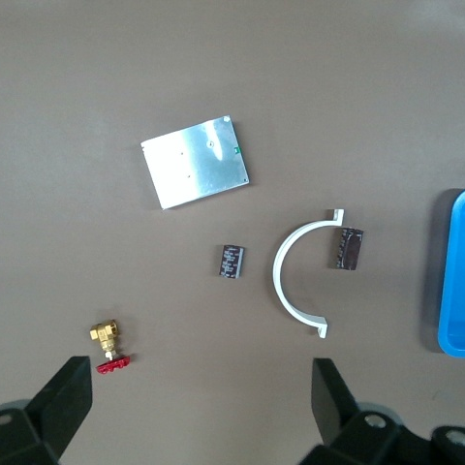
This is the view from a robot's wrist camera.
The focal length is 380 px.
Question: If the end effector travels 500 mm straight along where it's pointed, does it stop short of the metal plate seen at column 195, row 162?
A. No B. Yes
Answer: A. No

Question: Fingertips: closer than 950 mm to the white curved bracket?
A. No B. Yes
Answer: B. Yes

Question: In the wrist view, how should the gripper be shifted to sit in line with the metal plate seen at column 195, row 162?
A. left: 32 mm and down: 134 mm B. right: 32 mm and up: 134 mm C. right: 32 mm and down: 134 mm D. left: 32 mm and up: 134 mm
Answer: D. left: 32 mm and up: 134 mm

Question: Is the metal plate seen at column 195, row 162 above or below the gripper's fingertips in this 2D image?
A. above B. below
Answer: A. above

